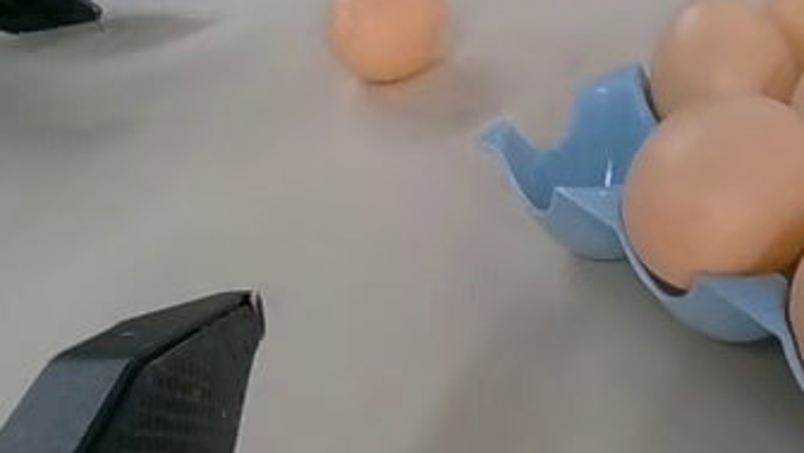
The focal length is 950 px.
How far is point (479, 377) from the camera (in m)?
0.22
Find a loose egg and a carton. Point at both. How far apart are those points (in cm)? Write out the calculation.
Loose egg: pixel (386, 20), depth ≈ 32.3 cm
Carton: pixel (570, 159), depth ≈ 25.9 cm
Difference in the image plane ≈ 8.0 cm
Depth difference = 32.3 - 25.9 = 6.4 cm
Distance = √(difference in the image plane² + depth difference²) = √(8.0² + 6.4²) = 10.2 cm
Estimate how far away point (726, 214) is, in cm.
19.4
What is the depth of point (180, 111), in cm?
33.4
